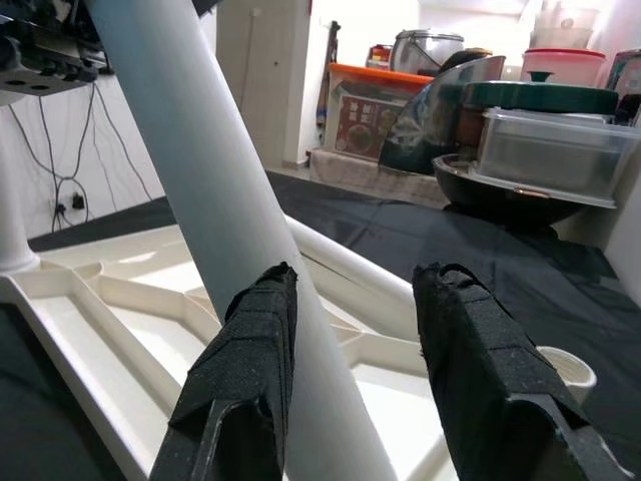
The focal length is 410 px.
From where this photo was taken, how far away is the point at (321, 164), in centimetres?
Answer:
130.8 centimetres
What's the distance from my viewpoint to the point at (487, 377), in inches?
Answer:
2.5 inches
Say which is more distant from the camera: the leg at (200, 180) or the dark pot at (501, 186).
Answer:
the dark pot
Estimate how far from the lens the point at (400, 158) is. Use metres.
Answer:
1.206 metres
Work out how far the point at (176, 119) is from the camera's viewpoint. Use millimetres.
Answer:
154 millimetres
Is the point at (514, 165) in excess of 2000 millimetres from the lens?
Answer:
no
